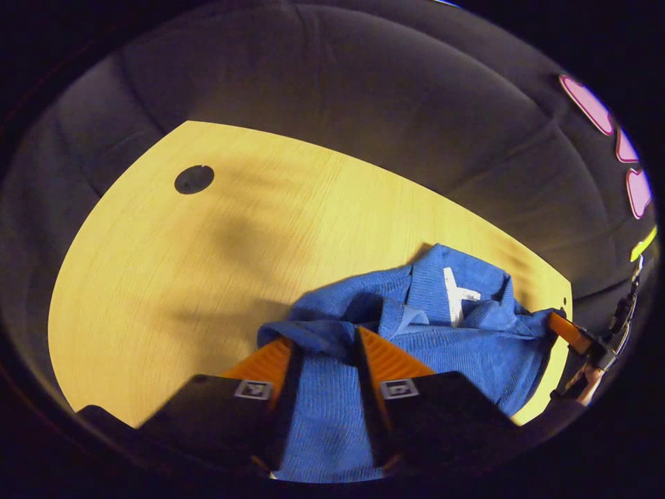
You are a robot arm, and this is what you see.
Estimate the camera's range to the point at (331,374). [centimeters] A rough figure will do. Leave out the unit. 16
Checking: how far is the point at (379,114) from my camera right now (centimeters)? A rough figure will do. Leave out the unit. 21
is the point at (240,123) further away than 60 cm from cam No.
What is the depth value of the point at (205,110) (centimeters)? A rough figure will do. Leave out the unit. 24
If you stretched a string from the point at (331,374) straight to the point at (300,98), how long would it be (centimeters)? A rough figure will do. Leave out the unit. 33
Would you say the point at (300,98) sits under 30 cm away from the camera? Yes.
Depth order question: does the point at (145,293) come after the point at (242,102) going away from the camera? No.
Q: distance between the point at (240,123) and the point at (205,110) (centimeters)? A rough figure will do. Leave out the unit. 7
